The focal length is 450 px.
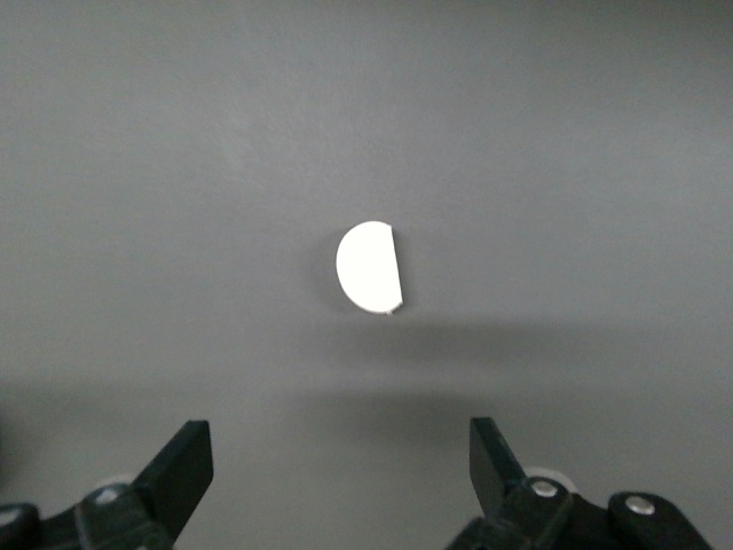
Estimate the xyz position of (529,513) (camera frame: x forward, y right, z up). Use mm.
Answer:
(97, 35, -51)

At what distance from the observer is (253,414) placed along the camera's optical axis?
349mm

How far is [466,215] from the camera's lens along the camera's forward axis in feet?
1.091

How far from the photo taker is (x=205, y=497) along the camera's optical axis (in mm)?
356

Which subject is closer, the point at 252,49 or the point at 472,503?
the point at 252,49

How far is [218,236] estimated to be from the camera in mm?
332

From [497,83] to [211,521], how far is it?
40.8 cm

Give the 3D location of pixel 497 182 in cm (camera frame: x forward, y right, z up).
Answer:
(33.0, 9.5, 7.2)

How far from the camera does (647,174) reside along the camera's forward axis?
0.330m

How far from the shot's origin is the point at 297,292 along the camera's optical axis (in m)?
0.338

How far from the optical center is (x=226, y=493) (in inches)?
14.02

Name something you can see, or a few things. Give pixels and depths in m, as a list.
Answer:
- bun (368,269): 0.317 m

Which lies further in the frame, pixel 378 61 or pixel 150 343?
pixel 150 343

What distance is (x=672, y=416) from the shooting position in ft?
1.158

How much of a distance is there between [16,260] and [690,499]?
56.4 cm

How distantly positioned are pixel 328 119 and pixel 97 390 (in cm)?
27.4

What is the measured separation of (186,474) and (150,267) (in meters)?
0.241
